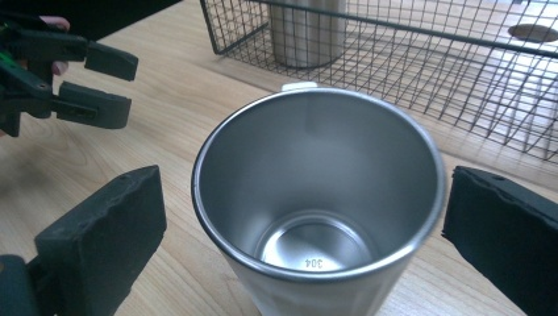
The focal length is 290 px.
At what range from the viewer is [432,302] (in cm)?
15.7

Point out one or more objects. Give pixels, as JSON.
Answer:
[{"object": "mug", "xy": [316, 217]}]

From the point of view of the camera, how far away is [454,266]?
16.9cm

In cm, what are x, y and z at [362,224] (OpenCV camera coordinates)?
(4.4, 3.5, 15.1)

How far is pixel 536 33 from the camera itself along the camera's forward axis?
0.333 m

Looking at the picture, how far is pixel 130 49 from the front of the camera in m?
0.429

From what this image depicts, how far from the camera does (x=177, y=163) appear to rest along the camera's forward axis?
0.251 m

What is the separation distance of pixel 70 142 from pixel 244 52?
227 millimetres

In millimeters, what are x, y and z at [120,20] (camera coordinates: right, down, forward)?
(-518, -450, 931)

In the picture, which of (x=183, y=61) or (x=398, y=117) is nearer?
(x=398, y=117)

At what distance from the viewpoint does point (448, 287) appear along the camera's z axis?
162 mm

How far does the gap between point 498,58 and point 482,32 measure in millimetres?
64

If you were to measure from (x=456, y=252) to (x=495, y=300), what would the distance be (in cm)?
2.9

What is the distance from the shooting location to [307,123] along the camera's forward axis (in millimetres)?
136

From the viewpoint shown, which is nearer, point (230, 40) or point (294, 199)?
point (294, 199)

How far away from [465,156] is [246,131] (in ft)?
0.627

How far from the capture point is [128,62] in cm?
26.0

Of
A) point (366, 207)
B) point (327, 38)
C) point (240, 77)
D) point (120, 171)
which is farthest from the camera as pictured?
point (240, 77)
